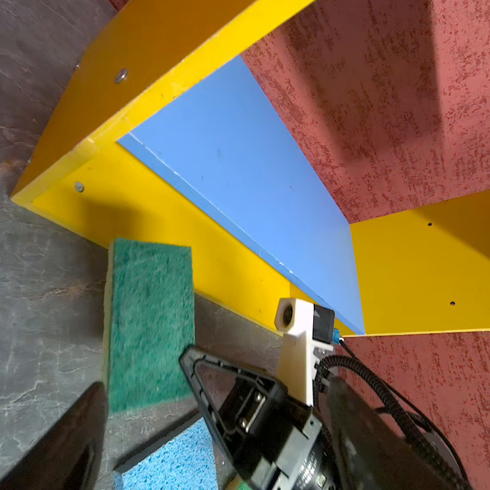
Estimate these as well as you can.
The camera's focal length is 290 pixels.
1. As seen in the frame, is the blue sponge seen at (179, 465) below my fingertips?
yes
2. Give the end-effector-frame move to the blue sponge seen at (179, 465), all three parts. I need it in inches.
1.5 left, 9.8 down and 4.1 forward
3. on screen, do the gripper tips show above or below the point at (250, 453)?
above
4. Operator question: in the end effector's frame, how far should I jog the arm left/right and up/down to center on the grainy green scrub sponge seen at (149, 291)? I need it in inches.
2.1 left and 2.4 down
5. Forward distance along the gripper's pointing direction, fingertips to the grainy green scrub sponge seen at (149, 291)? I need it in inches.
5.0
